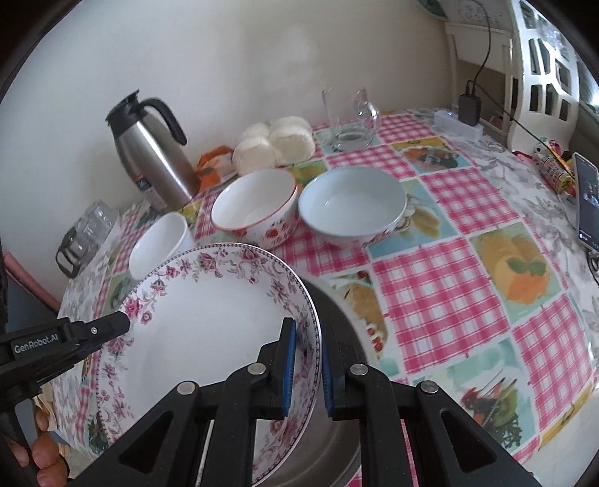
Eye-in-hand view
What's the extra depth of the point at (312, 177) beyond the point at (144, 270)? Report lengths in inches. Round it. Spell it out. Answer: Three inches.
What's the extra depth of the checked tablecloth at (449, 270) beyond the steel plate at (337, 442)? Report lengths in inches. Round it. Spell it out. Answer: Four inches.
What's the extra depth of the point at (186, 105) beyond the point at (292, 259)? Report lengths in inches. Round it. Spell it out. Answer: Six inches.
